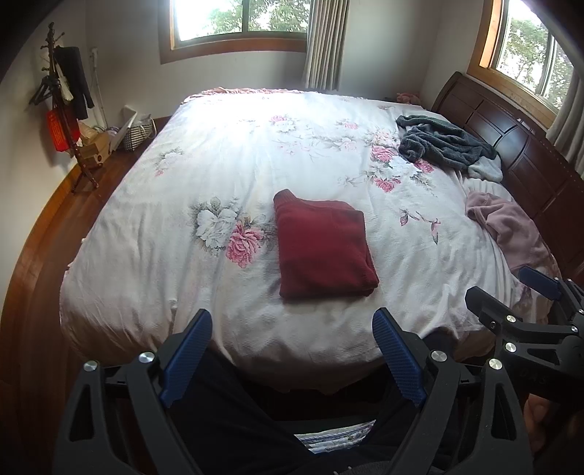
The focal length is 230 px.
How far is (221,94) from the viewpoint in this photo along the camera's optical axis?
1.23 metres

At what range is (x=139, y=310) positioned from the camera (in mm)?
426

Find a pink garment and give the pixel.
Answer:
(511, 230)

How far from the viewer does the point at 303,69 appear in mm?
1605

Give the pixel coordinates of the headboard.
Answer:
[518,146]

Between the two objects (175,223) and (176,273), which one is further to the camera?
(175,223)

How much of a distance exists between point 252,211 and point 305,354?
41.4 cm

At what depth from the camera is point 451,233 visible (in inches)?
25.92

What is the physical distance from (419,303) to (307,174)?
0.58m

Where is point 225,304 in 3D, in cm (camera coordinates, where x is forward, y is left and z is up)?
(47.5, 14.9, -12.6)

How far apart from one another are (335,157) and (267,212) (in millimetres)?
448

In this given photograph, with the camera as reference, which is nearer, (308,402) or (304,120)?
(308,402)

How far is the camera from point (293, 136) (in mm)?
979

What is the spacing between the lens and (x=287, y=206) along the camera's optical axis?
1.990 feet

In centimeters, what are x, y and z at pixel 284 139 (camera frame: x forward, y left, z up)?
(95.3, 3.4, 50.2)

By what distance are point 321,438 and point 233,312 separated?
33.9 cm

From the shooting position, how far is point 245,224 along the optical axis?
60.5cm

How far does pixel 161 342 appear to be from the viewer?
41.4 cm

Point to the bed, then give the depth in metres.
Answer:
(219, 146), 0.864 metres

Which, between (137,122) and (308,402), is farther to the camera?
(137,122)
